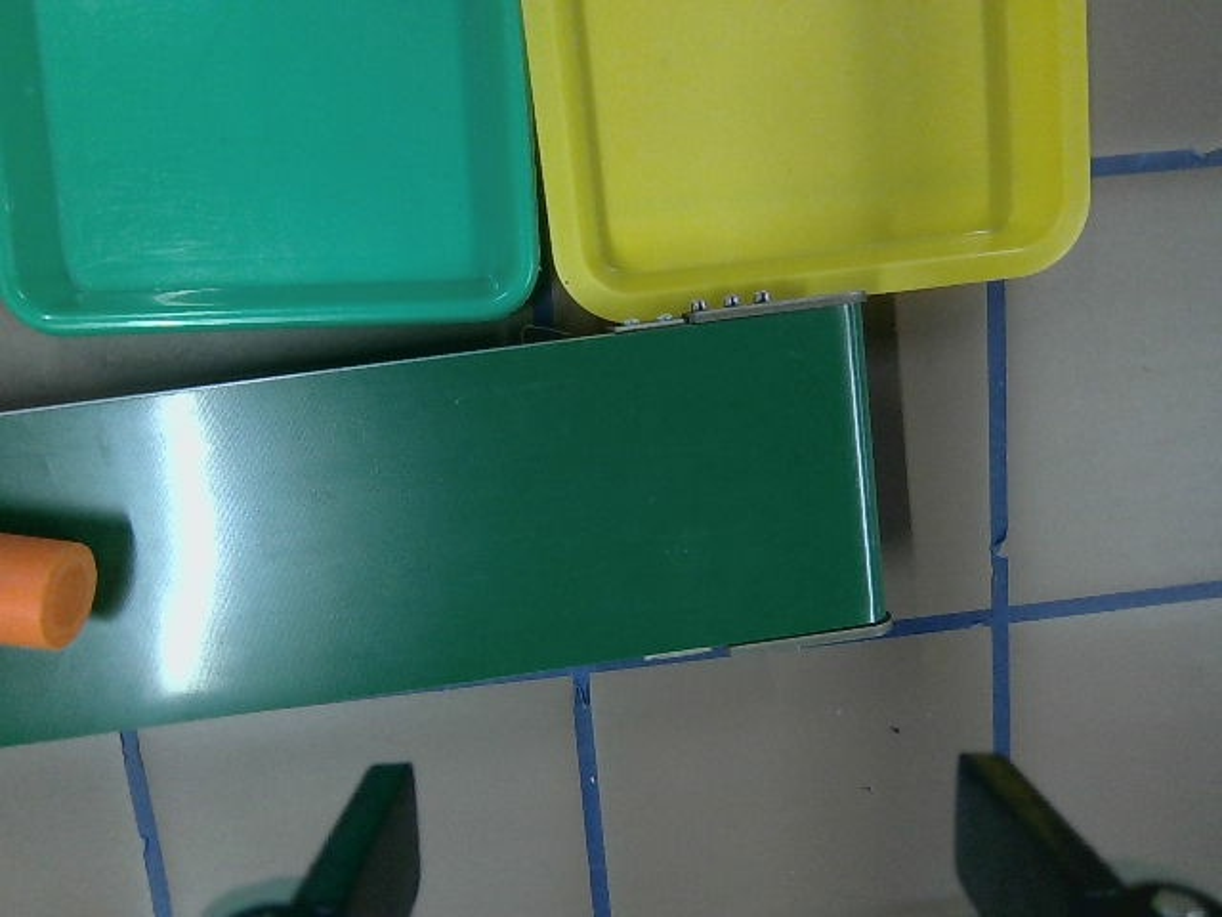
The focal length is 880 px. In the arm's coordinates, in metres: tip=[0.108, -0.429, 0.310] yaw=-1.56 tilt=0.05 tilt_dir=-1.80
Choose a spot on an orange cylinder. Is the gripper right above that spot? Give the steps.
Orange cylinder: at (48, 577)
Spot straight below the gripper: (619, 531)
Offset right in the image: about -0.235 m
Offset up in the image: about -0.006 m
Image right, in the arm's axes = (cos(yaw), sin(yaw)) = (cos(-1.56), sin(-1.56)) = (0.011, -1.000)
Image up, in the arm's axes = (-sin(yaw), cos(yaw)) = (1.000, 0.011)
Move = offset right * image right + offset up * image up = -0.235 * (0.011, -1.000) + (-0.006) * (1.000, 0.011) = (-0.009, 0.235) m
Goal = tip + move = (0.108, -0.429) + (-0.009, 0.235) = (0.099, -0.194) m
Distance to move = sqrt((-0.009)^2 + 0.235^2) = 0.235 m
Lined up (within 0.02 m)? 0.235 >= 0.02, so no
